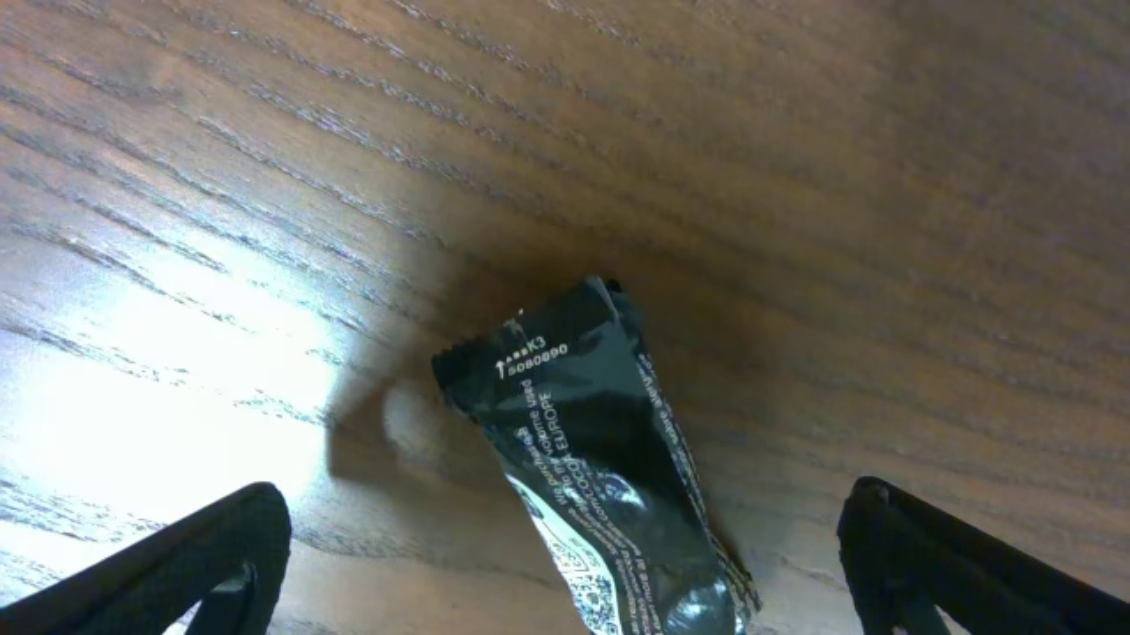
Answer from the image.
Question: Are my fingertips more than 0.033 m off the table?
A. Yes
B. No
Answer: B

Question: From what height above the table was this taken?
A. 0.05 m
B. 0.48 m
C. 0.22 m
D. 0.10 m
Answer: D

